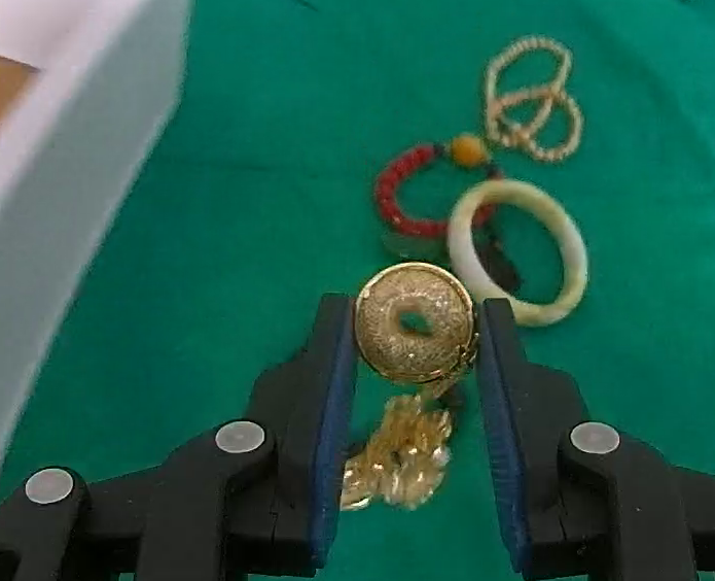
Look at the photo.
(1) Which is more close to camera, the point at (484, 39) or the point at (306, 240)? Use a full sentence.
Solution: Between the point at (306, 240) and the point at (484, 39), the nearer to the camera turns out to be the point at (306, 240).
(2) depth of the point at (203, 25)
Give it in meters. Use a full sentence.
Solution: From where the picture was taken, the point at (203, 25) is about 0.345 m away.
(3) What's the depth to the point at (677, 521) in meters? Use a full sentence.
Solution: Seen from the camera, the point at (677, 521) lies at a depth of 0.066 m.
